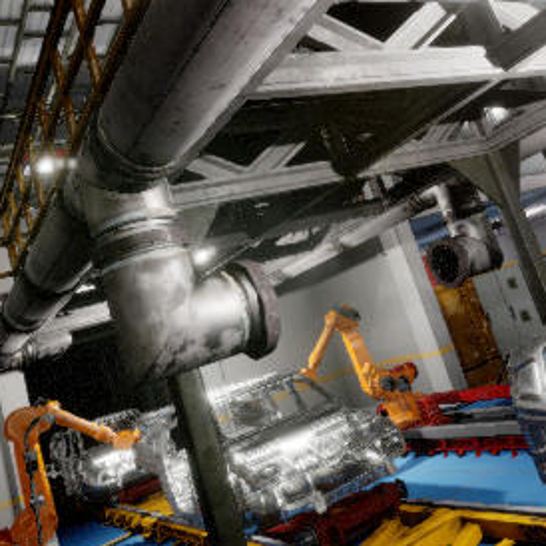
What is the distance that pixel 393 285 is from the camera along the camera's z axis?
548 inches

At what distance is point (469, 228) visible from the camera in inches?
294

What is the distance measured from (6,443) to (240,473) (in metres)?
7.35

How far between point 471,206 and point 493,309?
21.7ft

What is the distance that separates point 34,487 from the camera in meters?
7.91

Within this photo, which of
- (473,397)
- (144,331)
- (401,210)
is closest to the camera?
(144,331)

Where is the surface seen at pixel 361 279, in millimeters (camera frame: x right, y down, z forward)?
(2083, 61, 14855)

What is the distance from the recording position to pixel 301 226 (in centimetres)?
780

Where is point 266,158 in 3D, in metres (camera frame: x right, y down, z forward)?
(-0.05, -1.02, 5.42)

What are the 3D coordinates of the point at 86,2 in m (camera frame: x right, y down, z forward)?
(-3.48, -5.09, 11.48)

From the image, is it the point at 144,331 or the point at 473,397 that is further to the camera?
the point at 473,397

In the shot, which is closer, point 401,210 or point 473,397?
point 401,210

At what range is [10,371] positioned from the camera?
1307 centimetres

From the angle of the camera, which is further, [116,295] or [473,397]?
[473,397]

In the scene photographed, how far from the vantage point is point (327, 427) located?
7916 millimetres

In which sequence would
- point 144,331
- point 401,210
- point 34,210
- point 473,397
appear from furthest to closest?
point 34,210 → point 473,397 → point 401,210 → point 144,331

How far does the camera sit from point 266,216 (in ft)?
23.4

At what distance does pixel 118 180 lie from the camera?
11.2 ft

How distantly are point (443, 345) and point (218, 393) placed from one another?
223 inches

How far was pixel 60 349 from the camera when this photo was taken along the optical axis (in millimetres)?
12043

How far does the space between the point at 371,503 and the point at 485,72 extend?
15.6 ft

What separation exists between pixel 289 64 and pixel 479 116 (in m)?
4.12

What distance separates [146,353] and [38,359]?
362 inches
